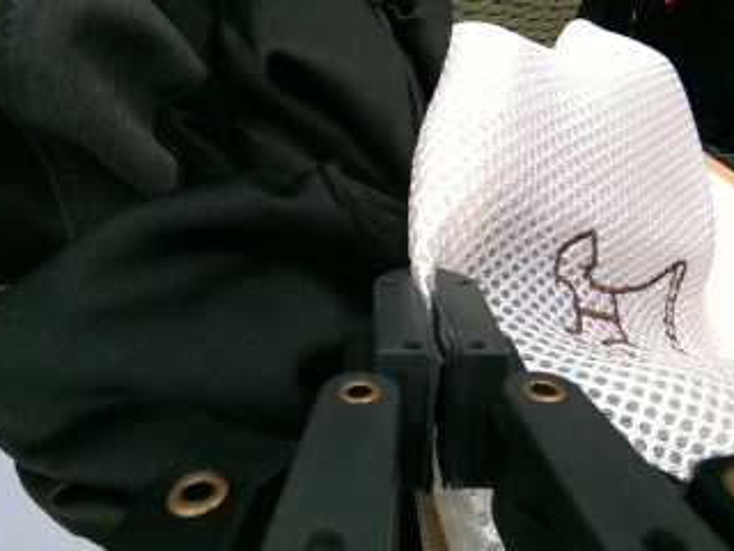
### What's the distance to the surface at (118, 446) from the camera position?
Along the camera's viewing axis, the surface at (118, 446) is 11.5 cm out.

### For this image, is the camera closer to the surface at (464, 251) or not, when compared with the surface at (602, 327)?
yes

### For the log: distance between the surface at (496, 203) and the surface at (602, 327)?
distance from the surface at (496, 203) to the surface at (602, 327) is roughly 6.7 cm

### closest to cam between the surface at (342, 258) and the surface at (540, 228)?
Between the surface at (342, 258) and the surface at (540, 228), the one more in the foreground is the surface at (342, 258).

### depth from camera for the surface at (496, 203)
As far as I can tell, the surface at (496, 203) is 15.9 cm from the camera.

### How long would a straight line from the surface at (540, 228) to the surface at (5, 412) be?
The surface at (5, 412) lies at a distance from the surface at (540, 228) of about 15.8 cm.

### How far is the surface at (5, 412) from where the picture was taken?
The surface at (5, 412) has a depth from the camera of 11.2 cm.

